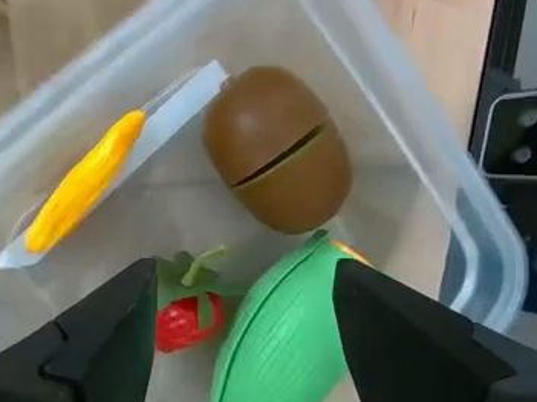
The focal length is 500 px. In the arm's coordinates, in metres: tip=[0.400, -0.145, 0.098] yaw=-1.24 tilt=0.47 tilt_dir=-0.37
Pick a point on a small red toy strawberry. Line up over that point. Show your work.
Small red toy strawberry: pixel (192, 286)
Where the gripper would land: (156, 245)
Error right in the image: about 0.011 m
Error up in the image: about -0.015 m
Image right, in the arm's axes = (cos(yaw), sin(yaw)) = (cos(-1.24), sin(-1.24)) = (0.325, -0.946)
Image up, in the arm's axes = (-sin(yaw), cos(yaw)) = (0.946, 0.325)
Move = error right * image right + error up * image up = 0.011 * (0.325, -0.946) + (-0.015) * (0.946, 0.325) = (-0.011, -0.015) m
Target = tip + move = (0.400, -0.145) + (-0.011, -0.015) = (0.389, -0.160) m
Length of the move = sqrt((-0.011)^2 + (-0.015)^2) = 0.019 m
Lined up to begin with (within 0.02 m)? 0.019 < 0.02, so yes
